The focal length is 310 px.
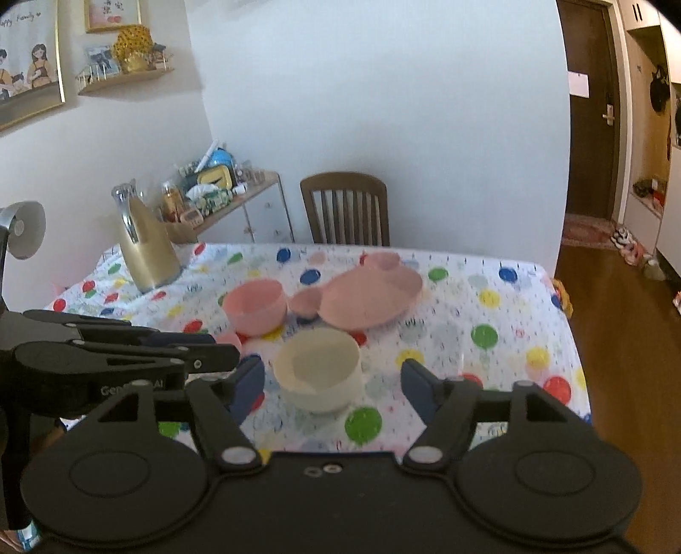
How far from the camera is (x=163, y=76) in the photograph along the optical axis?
1.045 meters

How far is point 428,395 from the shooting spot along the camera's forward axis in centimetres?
10.0

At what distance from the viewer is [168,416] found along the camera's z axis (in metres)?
0.077

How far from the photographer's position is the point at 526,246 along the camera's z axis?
1.193m

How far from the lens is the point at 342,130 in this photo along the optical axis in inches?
47.69

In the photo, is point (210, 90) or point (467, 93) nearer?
point (467, 93)

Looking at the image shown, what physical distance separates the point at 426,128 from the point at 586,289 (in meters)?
1.463

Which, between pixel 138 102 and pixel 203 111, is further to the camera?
pixel 203 111

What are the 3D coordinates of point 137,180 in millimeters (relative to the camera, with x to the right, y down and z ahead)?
(-770, -430, 1017)

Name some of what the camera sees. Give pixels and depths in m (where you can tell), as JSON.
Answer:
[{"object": "eared pink plate", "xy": [370, 292], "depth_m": 0.585}, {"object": "gold jug", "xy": [147, 247], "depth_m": 0.693}, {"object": "wooden chair", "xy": [344, 209], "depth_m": 1.390}, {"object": "pink bowl", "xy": [256, 304]}, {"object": "cream bowl", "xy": [317, 366], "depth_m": 0.438}]

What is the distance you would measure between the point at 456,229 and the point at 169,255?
111.5cm

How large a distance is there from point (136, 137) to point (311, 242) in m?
0.991

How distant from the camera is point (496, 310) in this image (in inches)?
19.10

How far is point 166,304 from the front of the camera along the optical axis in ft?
2.202

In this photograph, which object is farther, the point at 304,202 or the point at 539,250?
the point at 304,202

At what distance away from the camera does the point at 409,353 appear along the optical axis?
448 mm

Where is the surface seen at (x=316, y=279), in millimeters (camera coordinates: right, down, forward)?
(-35, -22, 657)

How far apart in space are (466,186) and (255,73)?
3.462 ft
